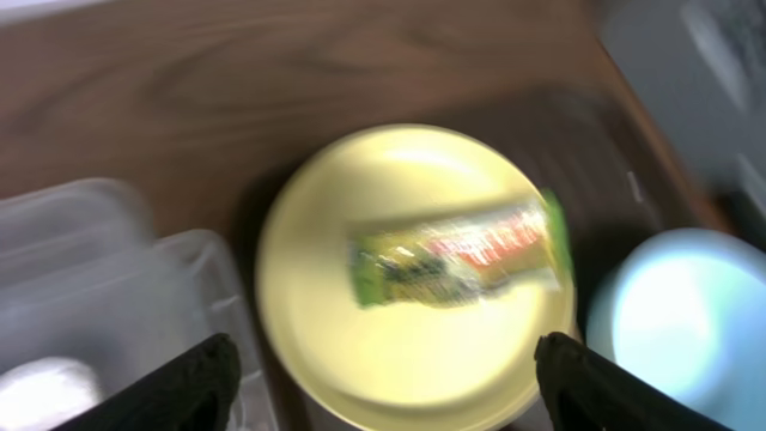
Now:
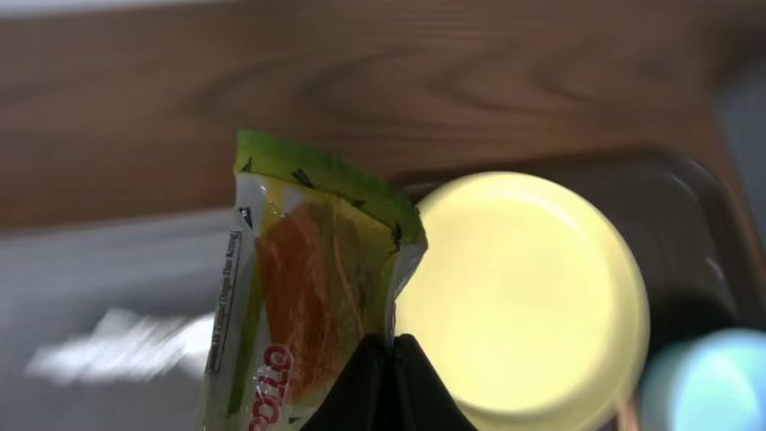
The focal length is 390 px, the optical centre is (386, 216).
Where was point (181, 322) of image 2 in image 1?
out of view
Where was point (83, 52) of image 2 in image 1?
out of view
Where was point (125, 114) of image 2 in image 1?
out of view
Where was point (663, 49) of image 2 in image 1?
out of view
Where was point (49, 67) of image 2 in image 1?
out of view
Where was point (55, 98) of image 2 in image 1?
out of view
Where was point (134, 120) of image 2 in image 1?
out of view
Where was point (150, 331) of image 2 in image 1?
out of view
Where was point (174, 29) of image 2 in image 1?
out of view
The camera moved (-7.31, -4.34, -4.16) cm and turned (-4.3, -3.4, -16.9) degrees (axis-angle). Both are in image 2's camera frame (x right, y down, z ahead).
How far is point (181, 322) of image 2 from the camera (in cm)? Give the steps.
In image 1: out of view, so can't triangulate
Estimated depth ≈ 26.6 cm
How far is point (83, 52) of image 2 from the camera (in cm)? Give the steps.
In image 1: out of view, so can't triangulate
Estimated depth ≈ 30.7 cm
